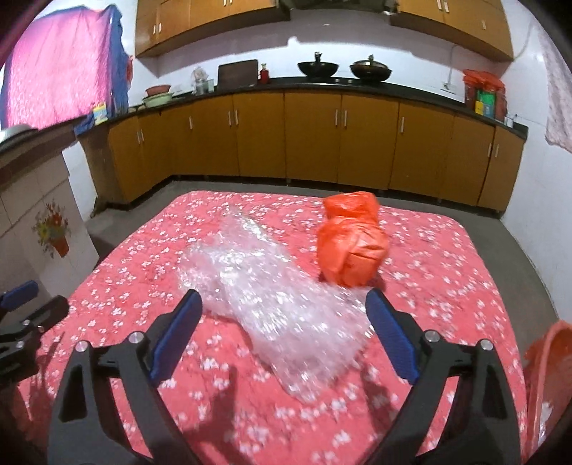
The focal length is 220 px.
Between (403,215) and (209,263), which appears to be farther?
(403,215)

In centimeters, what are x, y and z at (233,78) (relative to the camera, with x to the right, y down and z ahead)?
(-48.4, -146.5, 166.3)

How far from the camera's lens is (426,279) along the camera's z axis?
0.21 m

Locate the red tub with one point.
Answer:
(543, 361)

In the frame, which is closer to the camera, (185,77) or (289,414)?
(289,414)

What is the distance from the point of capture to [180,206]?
15.21 inches

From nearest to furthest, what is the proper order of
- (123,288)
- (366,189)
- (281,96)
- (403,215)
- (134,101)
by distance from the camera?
1. (123,288)
2. (403,215)
3. (281,96)
4. (366,189)
5. (134,101)

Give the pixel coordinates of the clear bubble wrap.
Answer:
(272, 297)

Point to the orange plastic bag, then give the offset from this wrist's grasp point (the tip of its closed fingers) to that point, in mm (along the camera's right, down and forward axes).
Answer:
(352, 241), offset (58, -29, 57)

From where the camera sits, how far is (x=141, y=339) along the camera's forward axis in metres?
0.06

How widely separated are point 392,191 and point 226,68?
187.2cm

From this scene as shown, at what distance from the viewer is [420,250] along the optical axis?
25.5cm

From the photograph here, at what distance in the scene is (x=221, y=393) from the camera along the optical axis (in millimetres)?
127

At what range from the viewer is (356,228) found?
0.20m

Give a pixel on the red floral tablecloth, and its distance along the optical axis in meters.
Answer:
(447, 265), 0.227 meters

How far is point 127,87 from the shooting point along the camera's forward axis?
4.570 ft

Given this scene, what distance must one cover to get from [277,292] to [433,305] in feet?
0.55

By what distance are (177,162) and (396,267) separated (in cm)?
200.6

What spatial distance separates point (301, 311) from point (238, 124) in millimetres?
1594

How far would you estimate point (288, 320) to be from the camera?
0.471 ft

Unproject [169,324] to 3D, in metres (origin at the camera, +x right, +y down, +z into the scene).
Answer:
(-0.047, 0.037, 0.075)
